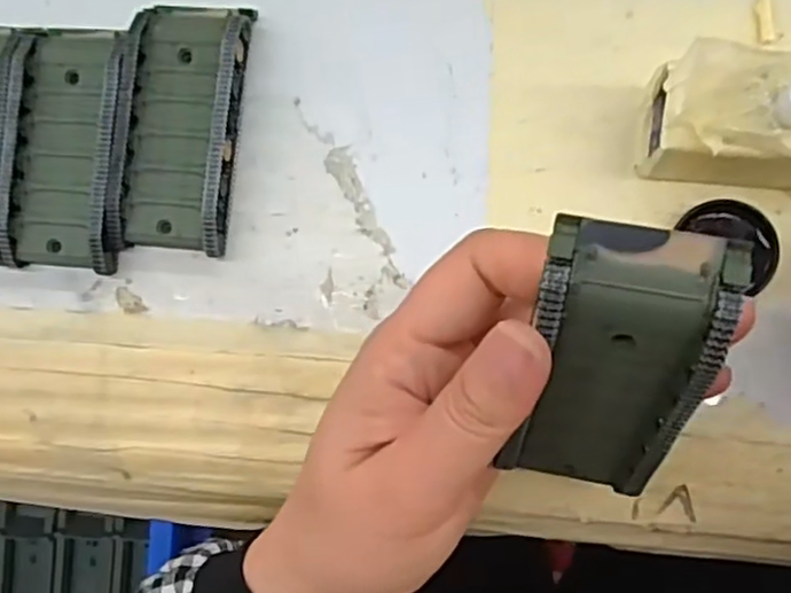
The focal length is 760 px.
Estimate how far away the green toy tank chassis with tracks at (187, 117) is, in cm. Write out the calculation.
Endpoints: (193, 9), (168, 248)
True span ≈ 9.2 cm
Span in pixels = √((193 - 168)² + (248 - 9)²) = 240 px
Distance from the camera = focal length · true span / span in pixels = 760 · 9.2 / 240 = 29.1 cm
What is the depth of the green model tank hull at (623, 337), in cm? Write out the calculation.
Endpoints: (678, 230), (616, 493)
True span ≈ 7.1 cm
Span in pixels = √((678 - 616)² + (493 - 230)²) = 270 px
Distance from the camera = focal length · true span / span in pixels = 760 · 7.1 / 270 = 20.0 cm
